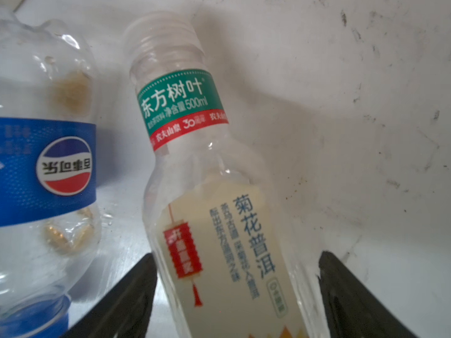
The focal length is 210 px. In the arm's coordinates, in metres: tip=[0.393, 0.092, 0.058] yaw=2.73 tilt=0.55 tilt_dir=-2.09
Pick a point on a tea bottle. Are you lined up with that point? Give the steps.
Tea bottle: pixel (223, 222)
Going straight down, the gripper lands at: (237, 266)
Gap right in the picture ≈ -0.006 m
Gap up in the picture ≈ 0.024 m
Picture right, in the arm's axes = (cos(yaw), sin(yaw)) = (cos(2.73), sin(2.73)) = (-0.916, 0.400)
Picture up, in the arm's axes = (-sin(yaw), cos(yaw)) = (-0.400, -0.916)
Move = gap right × picture right + gap up × picture up = -0.006 × (-0.916, 0.400) + 0.024 × (-0.400, -0.916) = (-0.004, -0.024) m
New position = tip + move = (0.393, 0.092) + (-0.004, -0.024) = (0.389, 0.068) m
Distance to move = √((-0.004)² + (-0.024)²) = 0.024 m
Lined up (within 0.02 m)? 0.024 ≥ 0.02, so no
